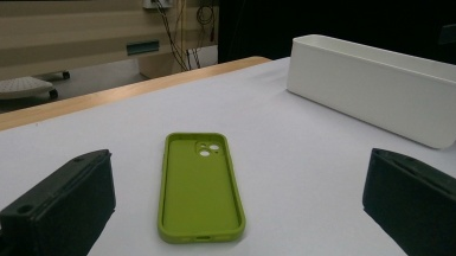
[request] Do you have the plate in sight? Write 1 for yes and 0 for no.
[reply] 0
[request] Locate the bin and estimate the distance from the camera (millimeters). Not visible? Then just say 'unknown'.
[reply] (376, 97), 380 mm
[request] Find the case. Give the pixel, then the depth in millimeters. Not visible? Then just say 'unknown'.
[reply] (200, 185), 267 mm
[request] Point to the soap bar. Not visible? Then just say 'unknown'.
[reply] unknown
